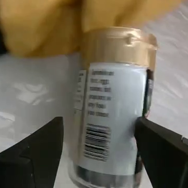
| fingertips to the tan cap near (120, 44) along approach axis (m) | 0.019 |
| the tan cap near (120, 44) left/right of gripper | right |
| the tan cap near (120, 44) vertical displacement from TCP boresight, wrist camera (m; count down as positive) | -0.047 |
